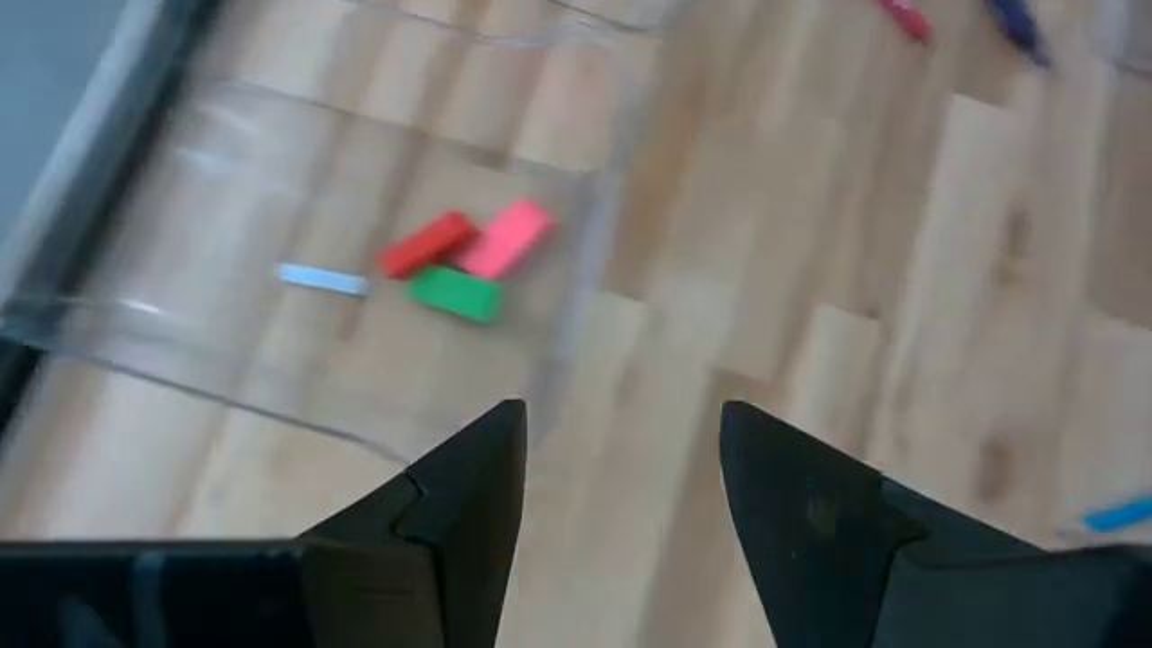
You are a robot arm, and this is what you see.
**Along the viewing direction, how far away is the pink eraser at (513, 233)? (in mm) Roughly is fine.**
296 mm

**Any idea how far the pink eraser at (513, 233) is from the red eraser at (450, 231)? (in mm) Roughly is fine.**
31 mm

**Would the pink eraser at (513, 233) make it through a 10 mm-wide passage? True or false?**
False

